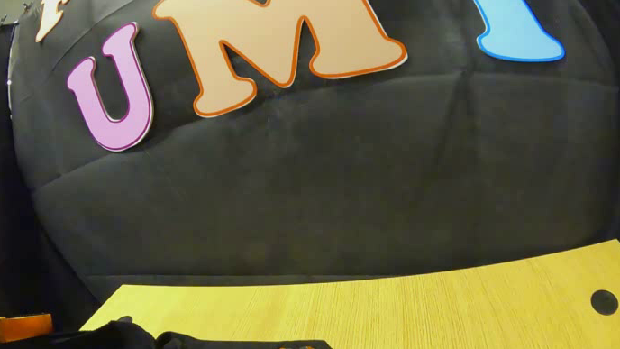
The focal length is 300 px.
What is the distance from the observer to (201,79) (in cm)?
46.7

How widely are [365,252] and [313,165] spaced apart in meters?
0.190

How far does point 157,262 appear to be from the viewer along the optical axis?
62.0 centimetres

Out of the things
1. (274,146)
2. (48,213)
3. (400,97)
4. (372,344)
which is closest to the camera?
(372,344)

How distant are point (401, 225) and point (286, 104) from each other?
0.925 feet

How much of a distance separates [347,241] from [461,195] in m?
0.212

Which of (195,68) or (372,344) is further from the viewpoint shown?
(195,68)

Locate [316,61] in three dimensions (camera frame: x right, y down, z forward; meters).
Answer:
(0.013, -0.195, 0.421)

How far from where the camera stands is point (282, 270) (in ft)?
1.779

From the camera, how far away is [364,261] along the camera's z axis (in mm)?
495

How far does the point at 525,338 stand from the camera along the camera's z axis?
0.242 metres

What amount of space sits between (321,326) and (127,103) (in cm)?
58.3

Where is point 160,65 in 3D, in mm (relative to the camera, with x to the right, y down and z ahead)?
(-259, -249, 470)

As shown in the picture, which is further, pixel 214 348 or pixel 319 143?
pixel 319 143

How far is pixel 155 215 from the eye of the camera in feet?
1.903

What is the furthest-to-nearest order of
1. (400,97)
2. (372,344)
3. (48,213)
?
(48,213), (400,97), (372,344)

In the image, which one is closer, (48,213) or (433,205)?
(433,205)

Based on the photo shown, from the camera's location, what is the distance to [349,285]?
0.446m

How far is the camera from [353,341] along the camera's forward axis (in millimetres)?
320

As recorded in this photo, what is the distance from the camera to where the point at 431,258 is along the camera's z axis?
463mm

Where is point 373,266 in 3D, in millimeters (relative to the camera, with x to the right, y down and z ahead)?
(115, 178, 493)

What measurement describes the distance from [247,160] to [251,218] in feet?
0.403

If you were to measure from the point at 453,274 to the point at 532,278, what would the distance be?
13.9 cm
